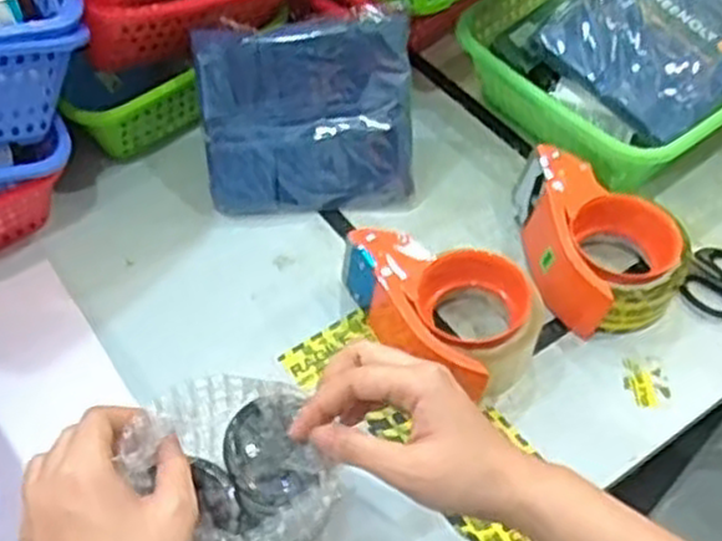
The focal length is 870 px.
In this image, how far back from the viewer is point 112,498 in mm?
386

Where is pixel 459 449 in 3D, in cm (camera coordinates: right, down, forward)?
(5.0, 9.1, 43.9)

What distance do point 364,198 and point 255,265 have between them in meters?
0.11

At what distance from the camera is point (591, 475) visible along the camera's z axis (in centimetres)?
59.4

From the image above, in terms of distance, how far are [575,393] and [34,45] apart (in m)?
0.44

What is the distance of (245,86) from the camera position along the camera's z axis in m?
0.68

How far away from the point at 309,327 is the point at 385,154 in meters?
0.16

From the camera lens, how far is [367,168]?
71.3 centimetres

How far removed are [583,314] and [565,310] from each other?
16mm

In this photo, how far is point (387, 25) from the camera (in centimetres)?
66.4

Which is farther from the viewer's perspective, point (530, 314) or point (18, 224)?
point (18, 224)

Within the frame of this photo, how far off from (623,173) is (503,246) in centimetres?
11.3

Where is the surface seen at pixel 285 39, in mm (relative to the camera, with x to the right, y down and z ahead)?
(-59, -179, 671)

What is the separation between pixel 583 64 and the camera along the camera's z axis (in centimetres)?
68.8

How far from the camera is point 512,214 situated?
28.26 inches

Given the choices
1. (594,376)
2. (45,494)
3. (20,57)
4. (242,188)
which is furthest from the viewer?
(242,188)

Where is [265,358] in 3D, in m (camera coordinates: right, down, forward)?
(-0.072, 0.066, 0.646)

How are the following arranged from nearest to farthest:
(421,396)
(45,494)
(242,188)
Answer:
(45,494) → (421,396) → (242,188)

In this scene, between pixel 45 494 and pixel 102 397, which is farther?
pixel 102 397

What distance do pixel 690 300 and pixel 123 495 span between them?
18.18 inches

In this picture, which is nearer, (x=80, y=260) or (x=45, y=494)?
(x=45, y=494)

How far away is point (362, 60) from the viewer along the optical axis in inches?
26.82

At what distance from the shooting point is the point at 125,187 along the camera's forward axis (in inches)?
29.23
